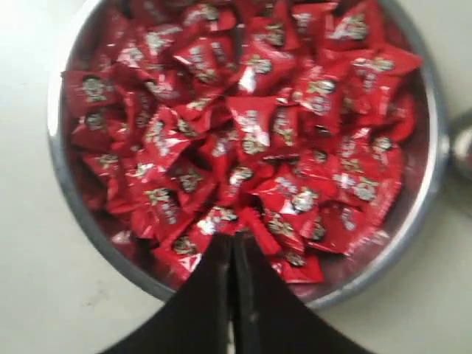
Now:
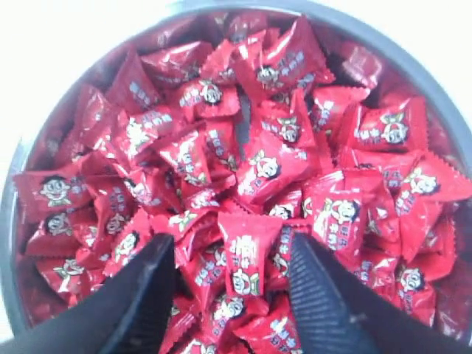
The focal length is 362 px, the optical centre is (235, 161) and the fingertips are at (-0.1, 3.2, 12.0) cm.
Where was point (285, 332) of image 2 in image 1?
[287, 182]
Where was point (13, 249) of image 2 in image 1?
[62, 135]
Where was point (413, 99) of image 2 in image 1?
[369, 2]
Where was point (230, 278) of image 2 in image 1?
[241, 145]
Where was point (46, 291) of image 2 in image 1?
[90, 176]
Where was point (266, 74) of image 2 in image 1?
out of view
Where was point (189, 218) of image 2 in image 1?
[204, 101]
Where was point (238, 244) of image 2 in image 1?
[244, 116]
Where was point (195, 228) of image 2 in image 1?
[209, 107]
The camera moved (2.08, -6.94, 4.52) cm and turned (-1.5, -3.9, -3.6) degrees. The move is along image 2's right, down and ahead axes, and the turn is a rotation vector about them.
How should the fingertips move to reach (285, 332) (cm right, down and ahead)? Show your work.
In image 1: (287, 182)
Lens distortion: small
With the camera's turn undone = (287, 182) rotated by (1.5, 3.9, 3.6) degrees = (311, 177)
Shift in y = 177 - 332 = -155 px
Pixels from centre = 177 - 161 = 16 px
Depth = (focal length * move down - pixels from centre * move ahead) / shift = (362 * (-6.94) - 16 * 4.52) / (-155) = (-2512.28 - 72.32) / (-155) = -2584.6 / (-155) = 16.7 cm
Right of the camera = (x - centre x) * depth / focal length = (285 - 235) * 16.7 / 362 = 2.3 cm
Down from the camera = (y - centre y) * depth / focal length = (332 - 161) * 16.7 / 362 = 7.9 cm
From the fingertips = (right, down, depth) - fingertips = (2.3, 7.9, 16.7) - (-0.1, 3.2, 12.0) = (2.4, 4.7, 4.7) cm
Would closing now pinch that exact spot? no
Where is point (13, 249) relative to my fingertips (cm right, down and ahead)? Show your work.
In image 1: (62, 135)
Lens distortion: small
With the camera's turn undone = (62, 135) rotated by (1.5, 3.9, 3.6) degrees = (93, 117)
Shift in y = 117 - 249 = -132 px
Pixels from centre = 117 - 161 = -44 px
Depth = (focal length * move down - pixels from centre * move ahead) / shift = (362 * (-6.94) - (-44) * 4.52) / (-132) = (-2512.28 - (-198.88)) / (-132) = -2313.4 / (-132) = 17.5 cm
Right of the camera = (x - centre x) * depth / focal length = (13 - 235) * 17.5 / 362 = -10.7 cm
Down from the camera = (y - centre y) * depth / focal length = (249 - 161) * 17.5 / 362 = 4.3 cm
From the fingertips = (right, down, depth) - fingertips = (-10.7, 4.3, 17.5) - (-0.1, 3.2, 12.0) = (-10.6, 1.1, 5.5) cm
Would closing now pinch that exact spot? no
